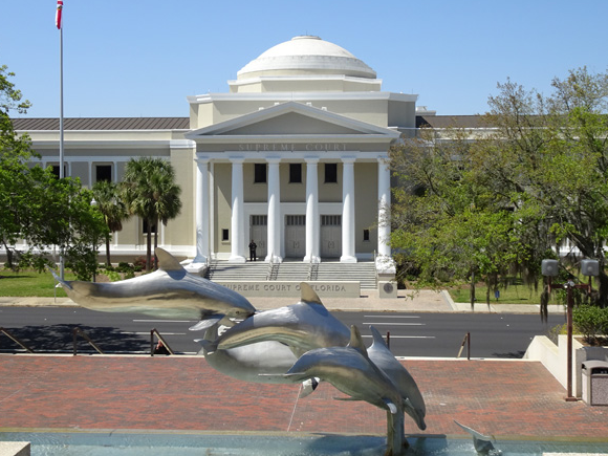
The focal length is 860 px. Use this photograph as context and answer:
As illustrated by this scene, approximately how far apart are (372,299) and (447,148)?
8081 millimetres

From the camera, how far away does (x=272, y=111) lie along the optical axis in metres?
47.0

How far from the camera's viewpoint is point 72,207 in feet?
84.1

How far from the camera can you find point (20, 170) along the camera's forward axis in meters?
25.6

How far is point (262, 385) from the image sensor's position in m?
20.8

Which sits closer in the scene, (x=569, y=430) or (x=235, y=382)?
(x=569, y=430)

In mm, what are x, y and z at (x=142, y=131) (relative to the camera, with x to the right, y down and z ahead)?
(-10613, -6322, 56138)

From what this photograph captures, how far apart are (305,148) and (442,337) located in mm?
20367

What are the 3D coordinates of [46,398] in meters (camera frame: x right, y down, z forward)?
(-5.75, 3.81, 19.32)

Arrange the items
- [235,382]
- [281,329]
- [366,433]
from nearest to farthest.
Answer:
[281,329]
[366,433]
[235,382]

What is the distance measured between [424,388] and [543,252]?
618 cm

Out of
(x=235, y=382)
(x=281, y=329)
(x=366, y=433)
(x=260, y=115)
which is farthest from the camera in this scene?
(x=260, y=115)

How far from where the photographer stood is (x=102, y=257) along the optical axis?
54.7 meters

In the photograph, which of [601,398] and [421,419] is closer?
[421,419]

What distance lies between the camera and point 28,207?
24.8 metres

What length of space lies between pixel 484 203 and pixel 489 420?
10069 mm

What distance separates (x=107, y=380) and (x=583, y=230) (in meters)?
13.2

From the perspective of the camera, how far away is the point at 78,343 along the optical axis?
28.3m

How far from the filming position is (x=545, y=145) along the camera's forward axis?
24.5 m

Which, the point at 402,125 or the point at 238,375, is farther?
the point at 402,125

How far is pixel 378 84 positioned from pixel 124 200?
17.8m

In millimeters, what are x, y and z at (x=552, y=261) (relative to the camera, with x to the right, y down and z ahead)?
(5466, 735, 18848)

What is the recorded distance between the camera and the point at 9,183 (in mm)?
24593
